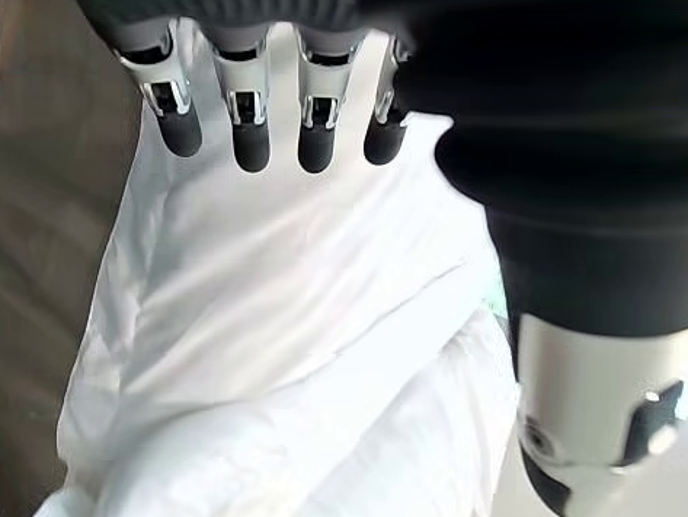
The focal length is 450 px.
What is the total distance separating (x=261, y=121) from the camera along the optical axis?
0.523ft

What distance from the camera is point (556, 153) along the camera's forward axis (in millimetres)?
55

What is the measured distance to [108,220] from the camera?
32.8 cm

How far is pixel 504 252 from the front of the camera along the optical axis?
66 millimetres

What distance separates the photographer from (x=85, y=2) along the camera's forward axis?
7.5 cm

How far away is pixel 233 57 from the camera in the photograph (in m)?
0.126

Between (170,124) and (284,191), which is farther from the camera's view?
(284,191)

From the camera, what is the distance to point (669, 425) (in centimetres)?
7.2

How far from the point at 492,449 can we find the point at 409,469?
311mm

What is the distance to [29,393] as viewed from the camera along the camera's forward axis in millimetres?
422

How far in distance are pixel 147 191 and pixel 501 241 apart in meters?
0.259

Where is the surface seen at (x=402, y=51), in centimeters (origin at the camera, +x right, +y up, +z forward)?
(0.9, 3.4, 7.7)

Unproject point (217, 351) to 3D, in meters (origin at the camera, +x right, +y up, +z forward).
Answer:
(-0.087, -0.064, 0.307)

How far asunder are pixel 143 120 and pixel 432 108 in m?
0.266

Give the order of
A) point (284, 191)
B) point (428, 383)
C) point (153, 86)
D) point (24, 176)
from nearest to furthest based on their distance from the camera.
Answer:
point (153, 86)
point (284, 191)
point (24, 176)
point (428, 383)

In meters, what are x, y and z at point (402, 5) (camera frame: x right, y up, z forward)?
(0.007, 0.033, 0.060)

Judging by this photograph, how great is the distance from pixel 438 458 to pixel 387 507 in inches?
6.08

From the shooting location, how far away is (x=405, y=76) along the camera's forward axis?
6.5 centimetres

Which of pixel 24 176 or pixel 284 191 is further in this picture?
pixel 24 176

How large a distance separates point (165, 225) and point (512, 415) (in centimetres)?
96.5

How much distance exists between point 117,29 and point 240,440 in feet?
0.953

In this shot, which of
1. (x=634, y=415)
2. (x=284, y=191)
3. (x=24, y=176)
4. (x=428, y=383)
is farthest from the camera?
(x=428, y=383)

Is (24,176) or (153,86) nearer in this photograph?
(153,86)
